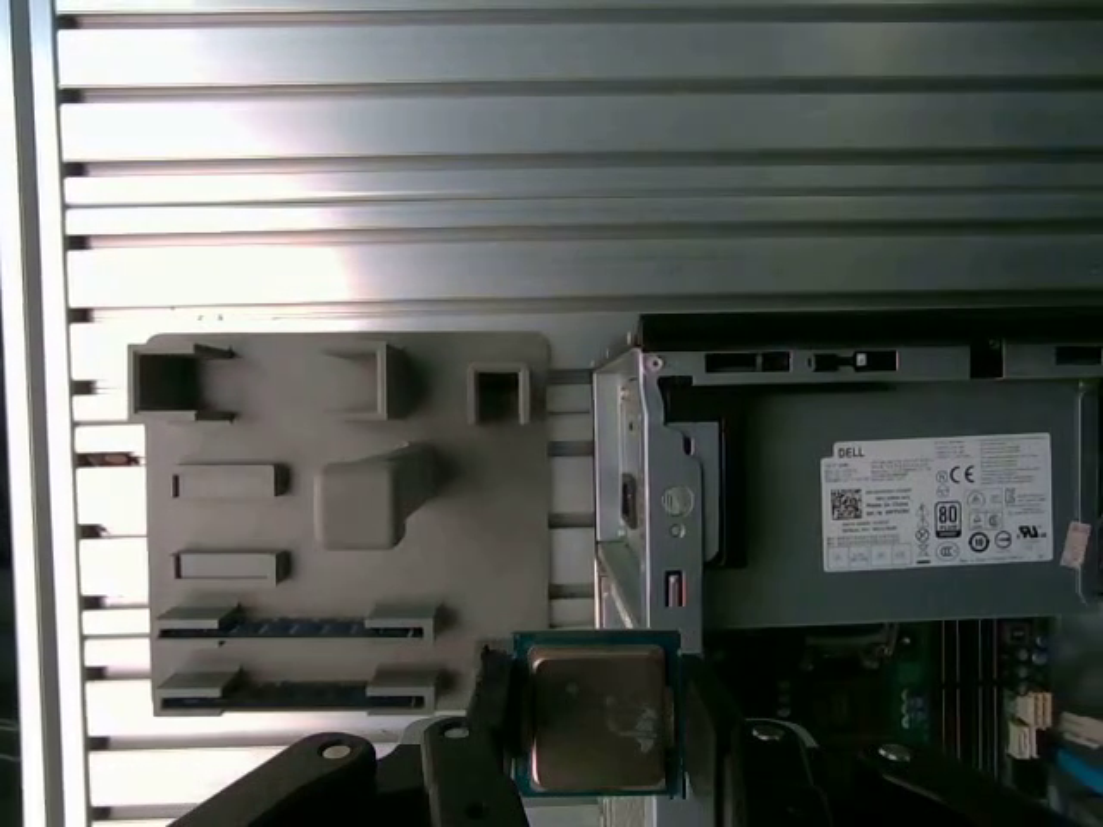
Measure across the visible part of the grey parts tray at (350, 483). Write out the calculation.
Actual span ≈ 21.6 cm
Opposite edges: (148, 524), (546, 520)
Span in pixels = √((546 - 148)² + (524 - 520)²) = 398 px
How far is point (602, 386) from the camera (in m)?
0.369
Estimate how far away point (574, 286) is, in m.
0.377
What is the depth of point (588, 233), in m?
0.376
